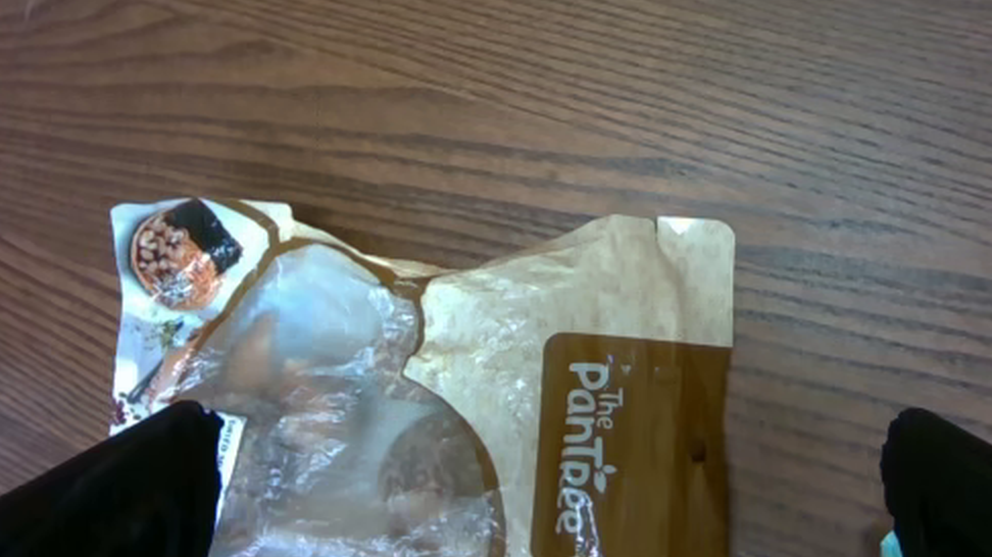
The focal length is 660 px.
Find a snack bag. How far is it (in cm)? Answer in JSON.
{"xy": [539, 462], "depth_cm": 19.9}
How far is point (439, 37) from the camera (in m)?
0.270
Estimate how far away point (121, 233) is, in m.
0.238
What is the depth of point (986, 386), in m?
0.210
